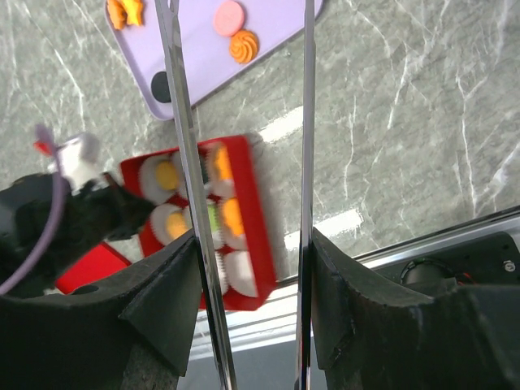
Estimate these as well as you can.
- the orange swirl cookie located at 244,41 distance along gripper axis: 34 cm
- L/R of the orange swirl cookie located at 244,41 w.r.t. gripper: Left
